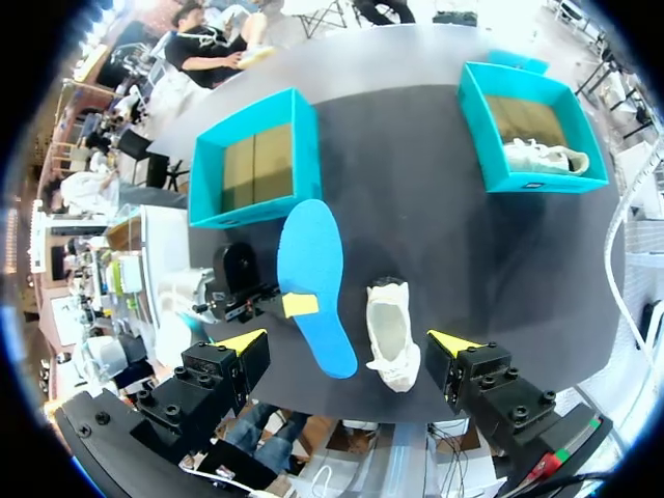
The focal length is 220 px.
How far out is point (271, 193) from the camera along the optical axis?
0.57m

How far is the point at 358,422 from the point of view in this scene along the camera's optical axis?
102.4 cm

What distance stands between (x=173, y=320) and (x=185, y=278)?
89 millimetres

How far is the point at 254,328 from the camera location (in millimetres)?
621

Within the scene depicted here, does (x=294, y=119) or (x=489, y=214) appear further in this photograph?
(x=489, y=214)

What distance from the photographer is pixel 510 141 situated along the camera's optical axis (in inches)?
15.54

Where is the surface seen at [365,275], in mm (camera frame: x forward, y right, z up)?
(518, 44, -48)

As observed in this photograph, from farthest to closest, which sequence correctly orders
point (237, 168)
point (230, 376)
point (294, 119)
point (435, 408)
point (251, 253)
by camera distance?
point (237, 168) > point (435, 408) > point (294, 119) > point (251, 253) > point (230, 376)

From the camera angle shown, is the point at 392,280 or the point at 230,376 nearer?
the point at 230,376

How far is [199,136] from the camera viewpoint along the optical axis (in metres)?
0.49

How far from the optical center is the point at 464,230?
45.2 cm

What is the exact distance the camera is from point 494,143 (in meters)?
0.32

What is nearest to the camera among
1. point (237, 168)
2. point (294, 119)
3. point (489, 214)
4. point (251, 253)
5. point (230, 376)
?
point (230, 376)

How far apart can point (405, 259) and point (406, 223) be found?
84mm

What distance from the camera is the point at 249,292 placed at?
10.83 inches

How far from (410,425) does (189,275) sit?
1023 millimetres

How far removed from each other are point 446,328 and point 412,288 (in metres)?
0.13

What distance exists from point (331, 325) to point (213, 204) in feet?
1.89

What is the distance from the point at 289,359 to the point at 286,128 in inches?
27.34

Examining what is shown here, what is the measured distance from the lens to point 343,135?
1.693 feet

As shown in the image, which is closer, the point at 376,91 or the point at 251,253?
the point at 251,253

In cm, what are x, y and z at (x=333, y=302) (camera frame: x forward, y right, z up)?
(25.4, -1.6, -5.6)

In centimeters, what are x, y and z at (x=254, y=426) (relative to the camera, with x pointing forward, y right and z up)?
(88.4, -53.3, -99.2)
